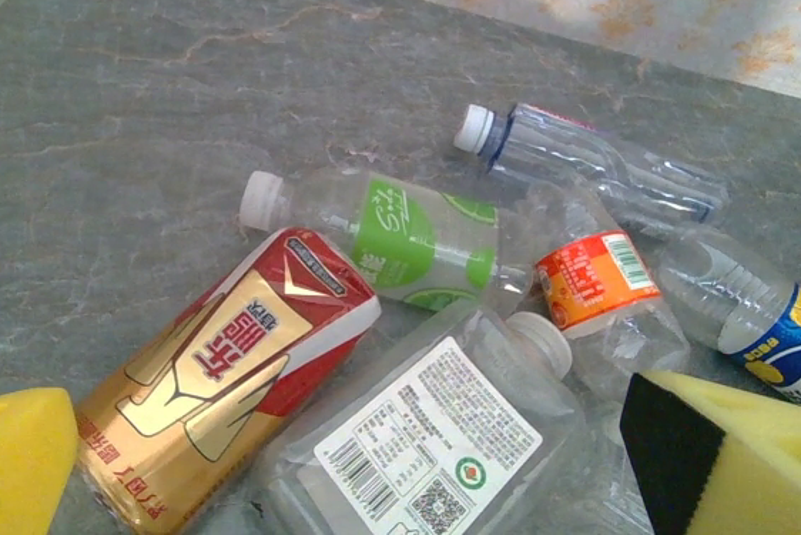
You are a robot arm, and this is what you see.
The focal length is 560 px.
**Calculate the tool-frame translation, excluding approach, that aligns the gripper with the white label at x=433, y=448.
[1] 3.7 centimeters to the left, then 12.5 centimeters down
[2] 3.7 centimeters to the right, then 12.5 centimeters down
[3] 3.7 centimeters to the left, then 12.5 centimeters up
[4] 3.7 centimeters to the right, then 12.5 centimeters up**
[2] 3.7 centimeters to the right, then 12.5 centimeters down

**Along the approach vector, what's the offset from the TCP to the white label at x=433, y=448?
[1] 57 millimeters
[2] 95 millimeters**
[2] 95 millimeters

